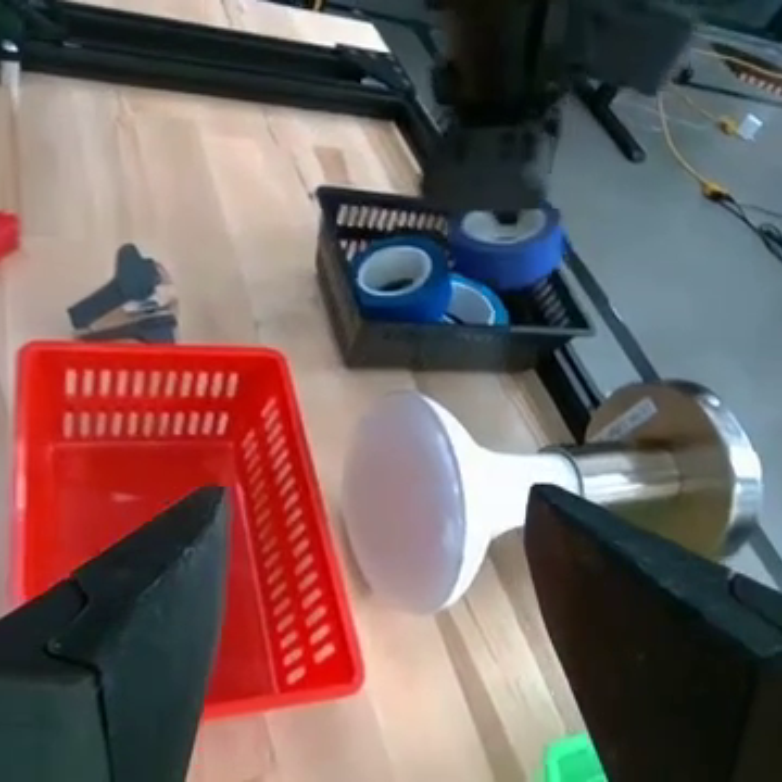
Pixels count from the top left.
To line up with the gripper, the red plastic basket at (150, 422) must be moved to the right in this image.
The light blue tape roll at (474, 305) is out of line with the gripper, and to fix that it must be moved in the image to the left.
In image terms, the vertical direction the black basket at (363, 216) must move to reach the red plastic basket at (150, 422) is down.
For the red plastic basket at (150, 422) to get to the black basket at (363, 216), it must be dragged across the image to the right.
